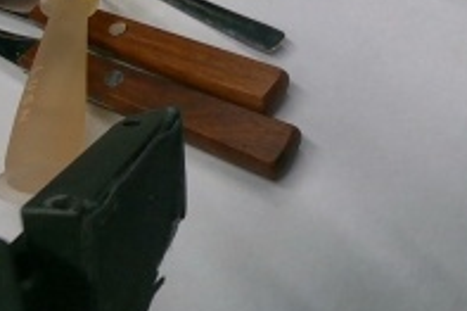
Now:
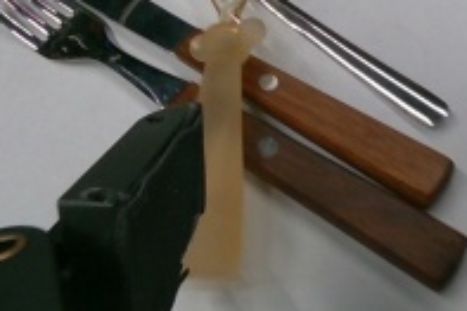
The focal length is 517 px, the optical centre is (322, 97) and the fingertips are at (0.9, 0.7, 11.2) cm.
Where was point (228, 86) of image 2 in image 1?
[72, 31]
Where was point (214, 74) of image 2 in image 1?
[56, 21]
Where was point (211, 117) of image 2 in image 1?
[52, 52]
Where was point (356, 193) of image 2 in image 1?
[197, 104]
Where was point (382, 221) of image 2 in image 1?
[219, 123]
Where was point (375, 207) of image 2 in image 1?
[213, 113]
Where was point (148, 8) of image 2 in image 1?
out of view
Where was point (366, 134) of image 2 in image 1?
[206, 58]
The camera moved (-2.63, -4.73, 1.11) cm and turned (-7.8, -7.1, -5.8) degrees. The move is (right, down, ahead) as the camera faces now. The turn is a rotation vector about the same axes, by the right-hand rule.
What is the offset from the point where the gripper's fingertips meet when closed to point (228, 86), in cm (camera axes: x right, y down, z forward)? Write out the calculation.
In image 1: (72, 31)
Lens distortion: small
Without the rotation = (72, 31) rotated by (7.8, 7.1, 5.8) degrees = (152, -59)
Parallax in y = -59 - 86 = -145 px
Pixels from centre = -59 - 97 = -156 px
Depth = (focal length * move down - pixels from centre * move ahead) / parallax = (517 * (-4.73) - (-156) * 1.11) / (-145) = (-2445.41 - (-173.16)) / (-145) = -2272.25 / (-145) = 15.7 cm
Right of the camera = (x - centre x) * depth / focal length = (228 - 322) * 15.7 / 517 = -2.9 cm
Down from the camera = (y - centre y) * depth / focal length = (86 - 97) * 15.7 / 517 = -0.3 cm
Offset = (right, down, depth) - fingertips = (-2.9, -0.3, 15.7) - (0.9, 0.7, 11.2) = (-3.8, -1.0, 4.5) cm
Would closing now pinch that exact spot? no
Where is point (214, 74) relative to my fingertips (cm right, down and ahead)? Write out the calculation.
In image 1: (56, 21)
Lens distortion: small
Without the rotation = (56, 21) rotated by (7.8, 7.1, 5.8) degrees = (138, -70)
Parallax in y = -70 - 74 = -144 px
Pixels from centre = -70 - 97 = -167 px
Depth = (focal length * move down - pixels from centre * move ahead) / parallax = (517 * (-4.73) - (-167) * 1.11) / (-144) = (-2445.41 - (-185.37)) / (-144) = -2260.04 / (-144) = 15.7 cm
Right of the camera = (x - centre x) * depth / focal length = (214 - 322) * 15.7 / 517 = -3.3 cm
Down from the camera = (y - centre y) * depth / focal length = (74 - 97) * 15.7 / 517 = -0.7 cm
Offset = (right, down, depth) - fingertips = (-3.3, -0.7, 15.7) - (0.9, 0.7, 11.2) = (-4.2, -1.4, 4.5) cm
Would closing now pinch that exact spot? no
